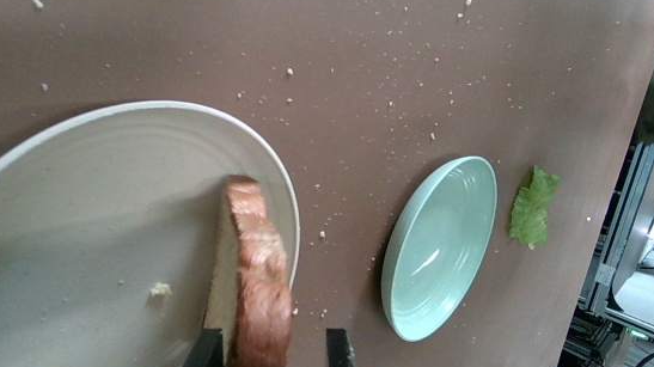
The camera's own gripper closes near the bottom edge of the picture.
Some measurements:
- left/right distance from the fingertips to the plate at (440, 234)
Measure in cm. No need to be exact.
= right: 16
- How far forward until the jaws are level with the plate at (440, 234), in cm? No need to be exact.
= 34
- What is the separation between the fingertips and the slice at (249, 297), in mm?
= 25
